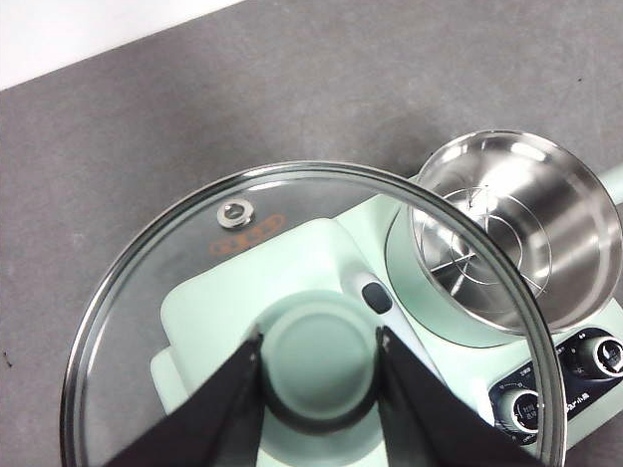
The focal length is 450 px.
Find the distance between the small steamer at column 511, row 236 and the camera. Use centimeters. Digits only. 38.5
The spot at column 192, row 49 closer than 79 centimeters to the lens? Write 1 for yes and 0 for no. 1
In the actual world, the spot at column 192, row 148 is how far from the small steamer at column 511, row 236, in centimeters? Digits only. 33.0
